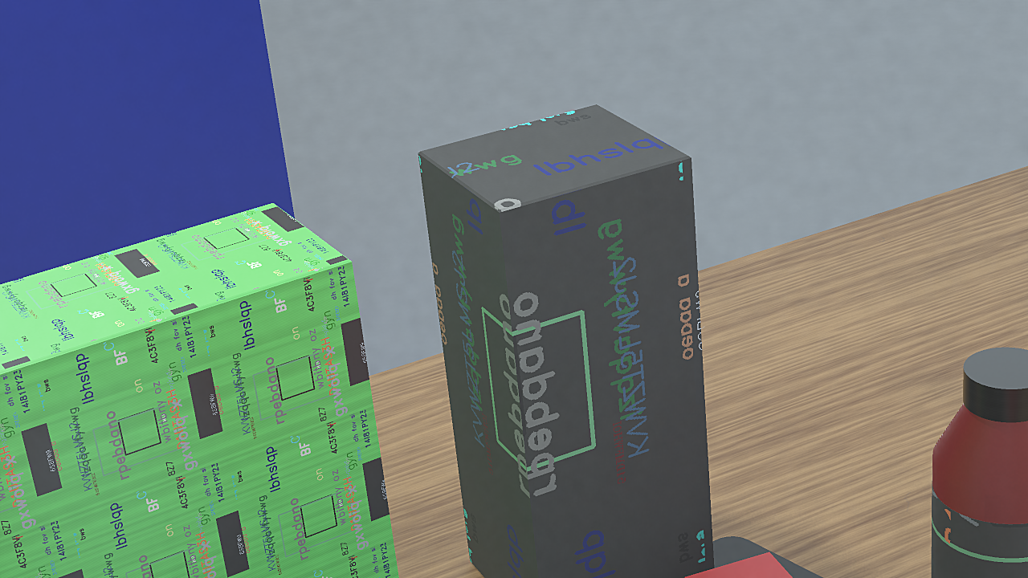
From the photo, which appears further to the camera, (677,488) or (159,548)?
(677,488)

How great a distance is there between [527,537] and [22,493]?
0.709ft

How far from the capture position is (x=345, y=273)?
552 millimetres

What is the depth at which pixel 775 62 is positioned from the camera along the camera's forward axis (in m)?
3.311

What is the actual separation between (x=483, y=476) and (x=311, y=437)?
14.7cm

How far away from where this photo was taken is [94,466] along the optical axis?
530 millimetres

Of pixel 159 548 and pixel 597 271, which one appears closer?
pixel 159 548

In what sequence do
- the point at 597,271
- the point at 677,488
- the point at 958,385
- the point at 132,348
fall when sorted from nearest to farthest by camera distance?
1. the point at 132,348
2. the point at 597,271
3. the point at 677,488
4. the point at 958,385

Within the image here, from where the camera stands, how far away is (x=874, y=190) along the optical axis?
2.742 m

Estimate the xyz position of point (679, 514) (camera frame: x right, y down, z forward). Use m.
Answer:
(0.064, 0.088, 0.696)

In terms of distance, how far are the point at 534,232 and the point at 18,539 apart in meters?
0.202

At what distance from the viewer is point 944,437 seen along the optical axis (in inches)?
24.91

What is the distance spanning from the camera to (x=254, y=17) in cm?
209.5

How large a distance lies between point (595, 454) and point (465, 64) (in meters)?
2.848

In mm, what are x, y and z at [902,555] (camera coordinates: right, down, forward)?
(157, 108, 723)

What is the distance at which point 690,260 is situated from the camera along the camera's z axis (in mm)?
654

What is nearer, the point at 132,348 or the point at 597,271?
the point at 132,348

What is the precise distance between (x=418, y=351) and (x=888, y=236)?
4.781 feet

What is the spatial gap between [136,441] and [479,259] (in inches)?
6.13

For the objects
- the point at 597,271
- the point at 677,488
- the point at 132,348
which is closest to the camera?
the point at 132,348

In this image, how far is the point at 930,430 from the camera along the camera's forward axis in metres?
0.807

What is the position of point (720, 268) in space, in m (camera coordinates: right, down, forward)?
(0.113, -0.011, 0.978)

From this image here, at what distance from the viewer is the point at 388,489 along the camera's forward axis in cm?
80.6
